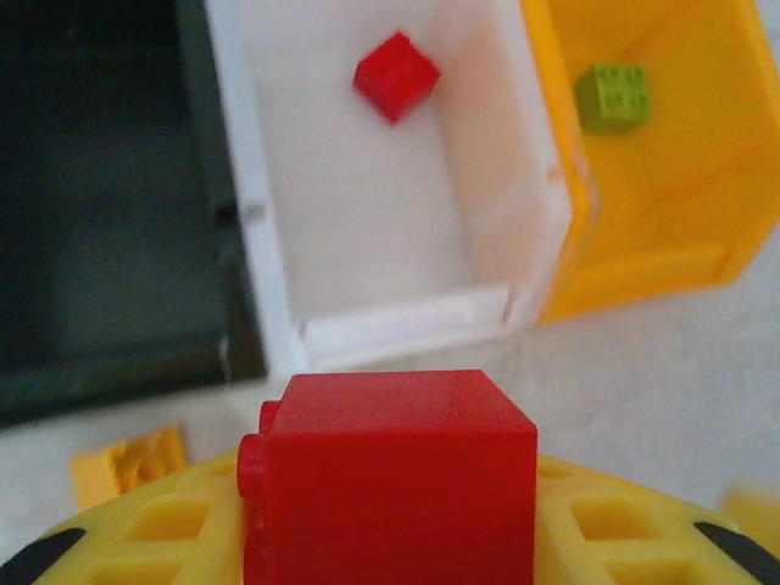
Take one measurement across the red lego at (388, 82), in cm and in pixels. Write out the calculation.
Real size ≈ 3.5 cm
Opposite edges: (369, 102), (419, 52)
Apparent size = √((419 - 369)² + (102 - 52)²) = 71 px
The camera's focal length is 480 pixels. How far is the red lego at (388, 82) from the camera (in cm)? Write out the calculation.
Depth = focal length × real size / apparent size = 480 × 3.5 / 71 = 23.7 cm
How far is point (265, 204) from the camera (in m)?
0.157
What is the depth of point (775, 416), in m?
0.281
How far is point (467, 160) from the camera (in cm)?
23.7
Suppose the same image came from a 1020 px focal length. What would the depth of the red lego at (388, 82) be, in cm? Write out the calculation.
Depth = focal length × real size / apparent size = 1020 × 3.5 / 71 = 50.3 cm
